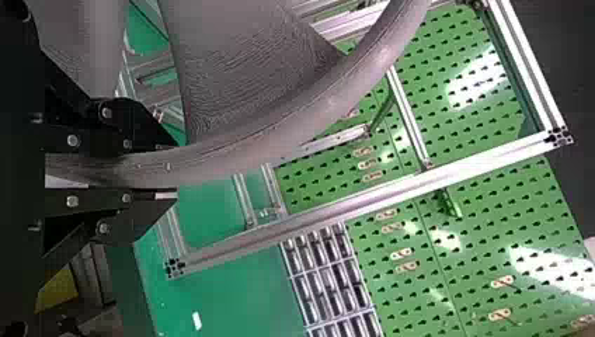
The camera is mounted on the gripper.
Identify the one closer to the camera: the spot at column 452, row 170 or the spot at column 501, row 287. the spot at column 452, row 170
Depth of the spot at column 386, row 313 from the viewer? roughly 108.6 cm
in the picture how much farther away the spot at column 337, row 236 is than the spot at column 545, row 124 roughly 66.9 cm
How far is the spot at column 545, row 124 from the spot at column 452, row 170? roughly 10.5 cm
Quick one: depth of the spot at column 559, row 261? roughly 105.9 cm
